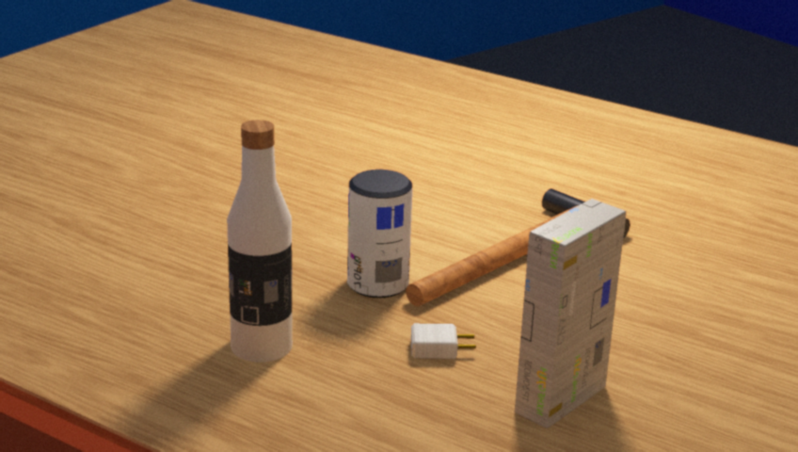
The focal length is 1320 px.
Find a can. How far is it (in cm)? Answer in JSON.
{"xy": [379, 233], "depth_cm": 134.1}
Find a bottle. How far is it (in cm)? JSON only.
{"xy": [260, 253], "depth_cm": 121.0}
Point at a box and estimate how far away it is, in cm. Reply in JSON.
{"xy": [568, 311], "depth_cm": 113.6}
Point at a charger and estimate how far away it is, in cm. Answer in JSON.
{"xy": [437, 341], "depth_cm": 126.8}
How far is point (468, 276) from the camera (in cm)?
139.7
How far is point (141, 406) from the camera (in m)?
1.19
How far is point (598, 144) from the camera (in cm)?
177.4
